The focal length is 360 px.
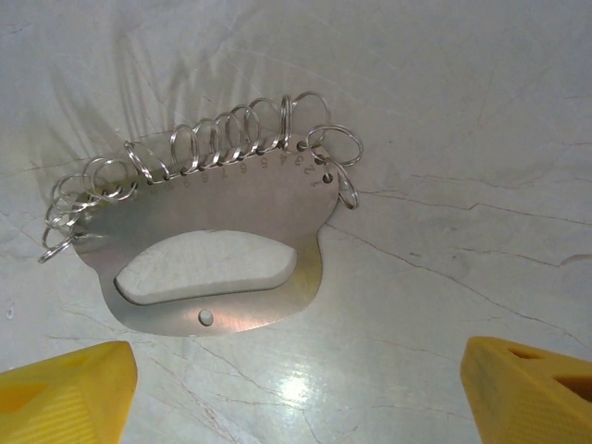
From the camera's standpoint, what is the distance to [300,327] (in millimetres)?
159

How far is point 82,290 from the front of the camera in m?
0.20

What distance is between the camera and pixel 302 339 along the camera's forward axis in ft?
0.52

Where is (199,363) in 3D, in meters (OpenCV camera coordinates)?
(-0.045, 0.069, 0.178)

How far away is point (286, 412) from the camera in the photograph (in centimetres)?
16.4

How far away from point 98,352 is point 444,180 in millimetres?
124

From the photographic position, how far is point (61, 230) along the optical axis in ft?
0.67

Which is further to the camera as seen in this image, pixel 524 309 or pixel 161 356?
pixel 161 356

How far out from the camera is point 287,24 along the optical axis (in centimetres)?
15.5

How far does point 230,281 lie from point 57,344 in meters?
0.12

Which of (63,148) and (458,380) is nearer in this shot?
(458,380)

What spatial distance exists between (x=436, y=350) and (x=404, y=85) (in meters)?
0.10

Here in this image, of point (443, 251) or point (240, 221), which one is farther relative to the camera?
point (240, 221)

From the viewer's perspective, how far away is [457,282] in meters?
0.14

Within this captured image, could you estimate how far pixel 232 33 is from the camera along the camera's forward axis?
0.535 feet

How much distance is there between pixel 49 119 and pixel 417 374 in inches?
9.04

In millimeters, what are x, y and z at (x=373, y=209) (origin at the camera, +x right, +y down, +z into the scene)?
(33, -6, 146)
